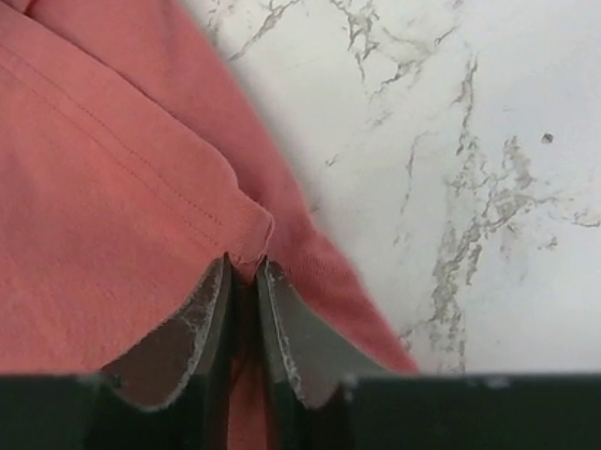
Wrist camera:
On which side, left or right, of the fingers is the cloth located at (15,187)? left
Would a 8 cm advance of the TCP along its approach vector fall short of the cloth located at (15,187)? nope
